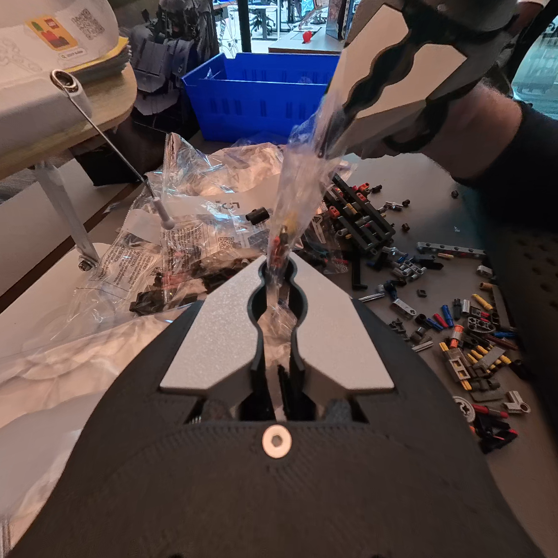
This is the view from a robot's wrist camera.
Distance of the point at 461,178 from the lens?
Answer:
approximately 283 millimetres
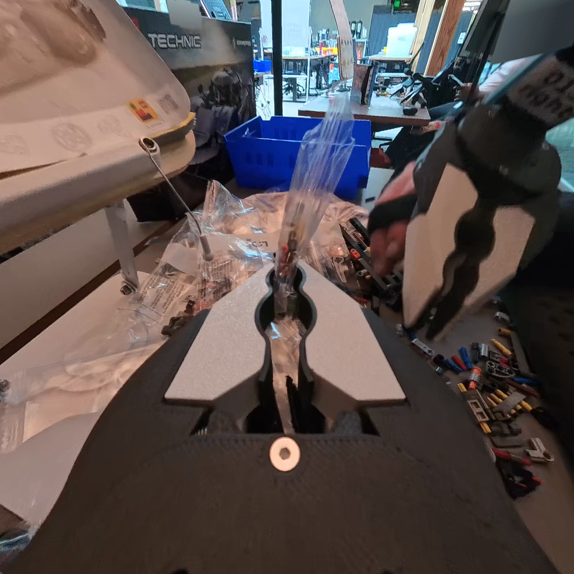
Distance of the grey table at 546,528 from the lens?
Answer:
approximately 159 millimetres
